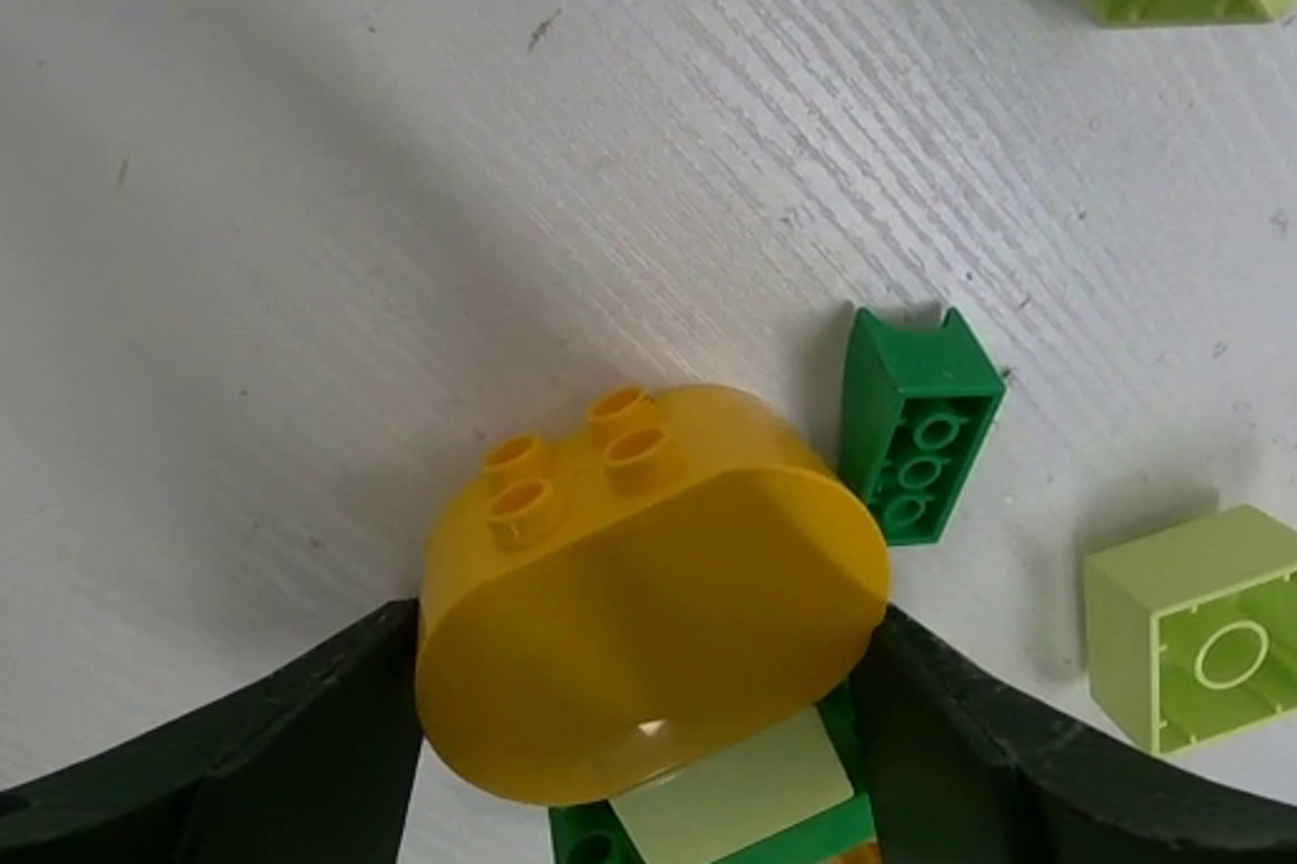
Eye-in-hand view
Suppose a toss meant for the yellow-orange lego at pixel [657, 582] hit the pale lime green lego at pixel [1208, 612] instead. Did it go wide to the right or left of the target, as seen by the camera? -> Right.
Seen from the camera, is the motion right or left when the hand shifts sideways from where the yellow-orange lego at pixel [657, 582] is to where the pale lime green lego at pixel [1208, 612] is? -> Right.
